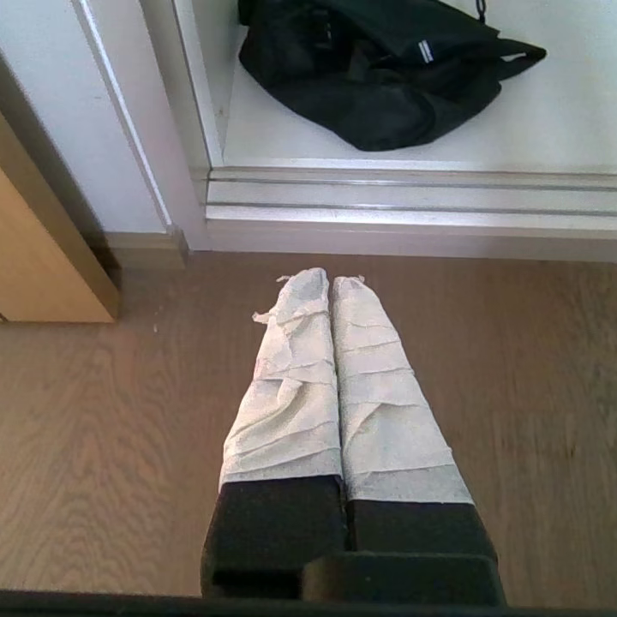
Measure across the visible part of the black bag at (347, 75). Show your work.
True size ≈ 39.3 cm
Edges: (250, 75), (516, 75)
Size in the image = 516 - 250 = 266 px
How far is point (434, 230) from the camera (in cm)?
76.3
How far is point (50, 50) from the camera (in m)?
0.485
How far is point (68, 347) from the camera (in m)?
0.785
